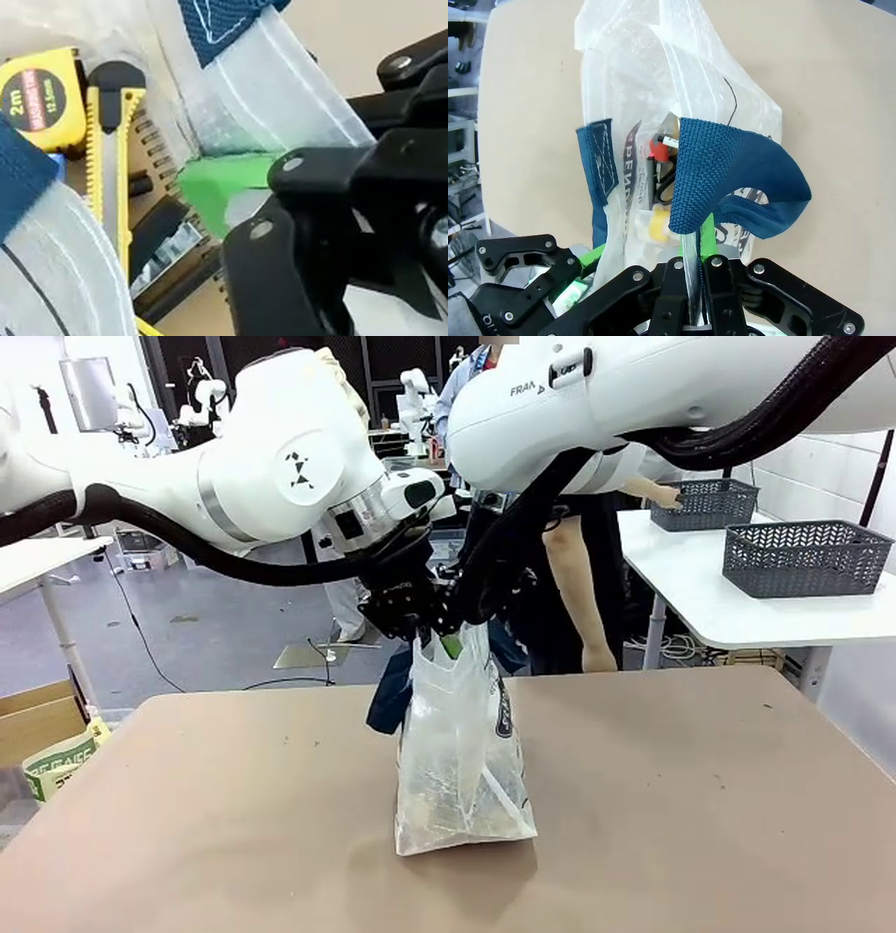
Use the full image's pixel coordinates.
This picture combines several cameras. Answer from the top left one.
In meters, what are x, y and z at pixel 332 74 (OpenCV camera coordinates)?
(0.082, -0.071, 0.437)

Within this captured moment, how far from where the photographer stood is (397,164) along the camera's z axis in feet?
0.277

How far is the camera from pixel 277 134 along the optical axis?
0.118 m

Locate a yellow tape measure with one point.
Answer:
[34, 102]

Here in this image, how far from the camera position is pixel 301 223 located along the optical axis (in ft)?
0.329

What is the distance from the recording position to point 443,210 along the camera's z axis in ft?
0.257

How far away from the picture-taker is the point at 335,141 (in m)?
0.106

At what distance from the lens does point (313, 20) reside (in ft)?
1.424

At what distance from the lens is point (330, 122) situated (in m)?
0.105

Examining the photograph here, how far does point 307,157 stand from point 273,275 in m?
0.030

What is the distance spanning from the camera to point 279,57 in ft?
0.348

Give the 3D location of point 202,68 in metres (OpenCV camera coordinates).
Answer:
(-0.004, -0.022, 0.125)

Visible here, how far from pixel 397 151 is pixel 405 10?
421mm

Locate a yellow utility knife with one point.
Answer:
(112, 167)
